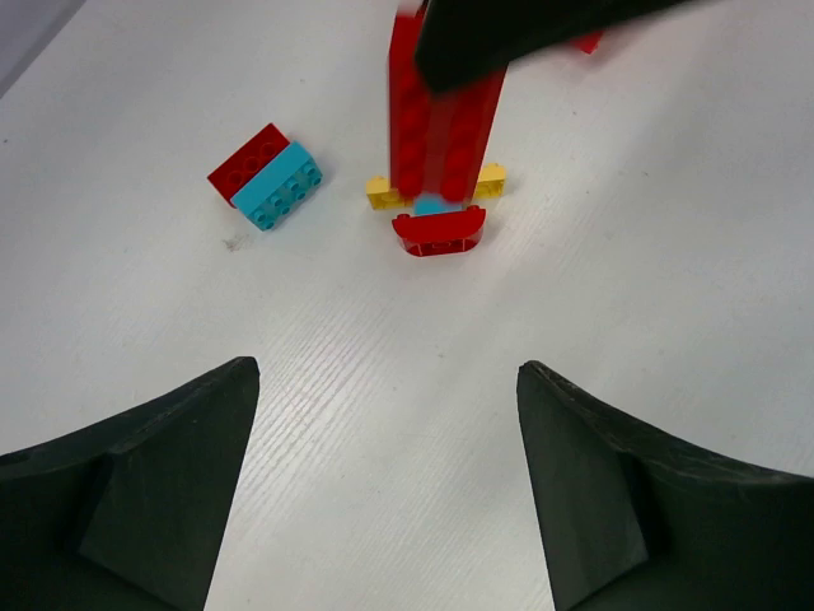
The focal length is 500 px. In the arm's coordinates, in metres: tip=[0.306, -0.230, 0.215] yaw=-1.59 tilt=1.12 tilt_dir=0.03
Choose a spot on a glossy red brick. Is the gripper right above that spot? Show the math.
Glossy red brick: pixel (267, 145)
Going straight down, the gripper lands at: (421, 403)
Offset right in the picture ≈ -0.111 m
Offset up in the picture ≈ 0.184 m
Picture right, in the arm's axes = (cos(yaw), sin(yaw)) = (cos(-1.59), sin(-1.59)) = (-0.019, -1.000)
Picture up, in the arm's axes = (-sin(yaw), cos(yaw)) = (1.000, -0.019)
Move = offset right * picture right + offset up * picture up = -0.111 * (-0.019, -1.000) + 0.184 * (1.000, -0.019) = (0.186, 0.108) m
Target = tip + move = (0.306, -0.230) + (0.186, 0.108) = (0.492, -0.122) m
Distance to move = sqrt(0.186^2 + 0.108^2) = 0.215 m
Lined up (within 0.02 m)? 0.215 >= 0.02, so no
